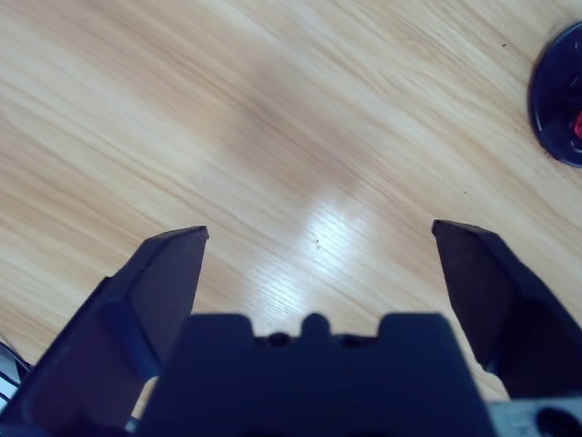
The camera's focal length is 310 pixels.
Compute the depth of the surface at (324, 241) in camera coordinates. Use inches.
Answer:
9.8 inches
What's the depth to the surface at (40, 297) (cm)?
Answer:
26.3 centimeters
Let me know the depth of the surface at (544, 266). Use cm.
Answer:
24.8 centimeters
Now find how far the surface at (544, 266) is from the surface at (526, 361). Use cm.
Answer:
24.3 centimeters
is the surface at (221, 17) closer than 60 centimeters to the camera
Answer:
yes
